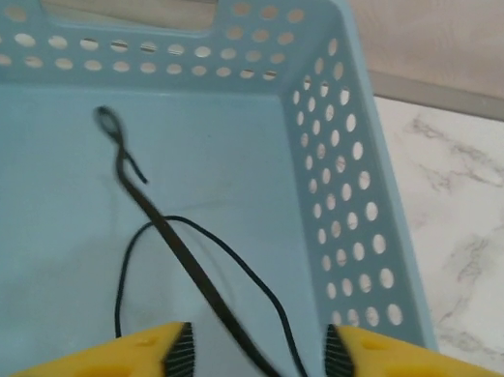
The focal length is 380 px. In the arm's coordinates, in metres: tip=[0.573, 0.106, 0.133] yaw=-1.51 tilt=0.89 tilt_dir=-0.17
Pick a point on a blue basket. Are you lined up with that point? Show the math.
Blue basket: at (336, 155)
Spot straight below the gripper: (200, 350)
Error right in the image ≈ 0.057 m
Error up in the image ≈ 0.094 m
Image right, in the arm's axes = (cos(yaw), sin(yaw)) = (cos(-1.51), sin(-1.51)) = (0.061, -0.998)
Image up, in the arm's axes = (-sin(yaw), cos(yaw)) = (0.998, 0.061)
Move = error right · image right + error up · image up = 0.057 · (0.061, -0.998) + 0.094 · (0.998, 0.061) = (0.097, -0.051) m
Goal = tip + move = (0.573, 0.106) + (0.097, -0.051) = (0.670, 0.055) m
Distance to move = √(0.097² + (-0.051)²) = 0.110 m
Lined up (within 0.02 m)? 0.110 ≥ 0.02, so no
